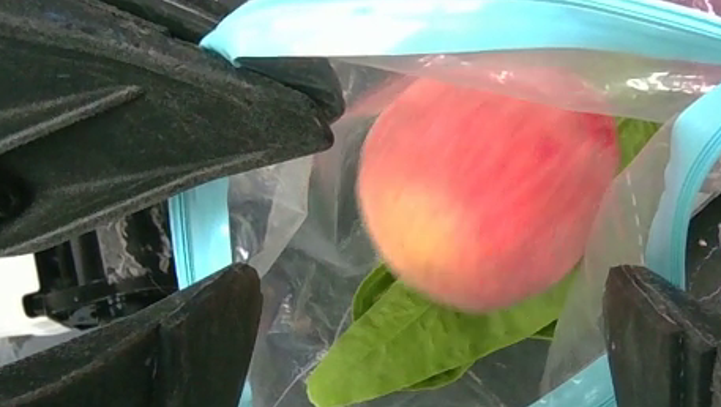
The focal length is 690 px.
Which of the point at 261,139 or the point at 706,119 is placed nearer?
the point at 706,119

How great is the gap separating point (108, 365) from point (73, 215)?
0.069 metres

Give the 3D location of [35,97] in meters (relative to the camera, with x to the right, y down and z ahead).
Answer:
(-0.060, -0.020, 0.139)

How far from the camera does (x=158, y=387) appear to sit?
4.02 inches

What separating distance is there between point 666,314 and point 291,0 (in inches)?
3.21

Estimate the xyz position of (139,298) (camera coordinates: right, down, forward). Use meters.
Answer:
(-0.122, 0.054, 0.411)

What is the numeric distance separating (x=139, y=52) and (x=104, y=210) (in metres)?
0.039

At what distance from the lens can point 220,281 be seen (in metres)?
0.132

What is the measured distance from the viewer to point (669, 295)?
113 millimetres

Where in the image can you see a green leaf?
[429,343]

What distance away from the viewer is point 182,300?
12.2cm

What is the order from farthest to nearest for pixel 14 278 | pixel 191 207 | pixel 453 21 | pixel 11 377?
pixel 14 278
pixel 191 207
pixel 453 21
pixel 11 377

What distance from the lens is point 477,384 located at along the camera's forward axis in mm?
376

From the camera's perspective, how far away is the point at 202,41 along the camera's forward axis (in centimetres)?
13.1

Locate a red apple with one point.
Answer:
(488,193)

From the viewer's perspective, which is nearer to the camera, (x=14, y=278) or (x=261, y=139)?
(x=261, y=139)

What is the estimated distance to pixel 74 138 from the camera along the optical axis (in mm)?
146

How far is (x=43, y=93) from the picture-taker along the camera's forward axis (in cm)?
13.8

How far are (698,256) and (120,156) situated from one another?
260mm
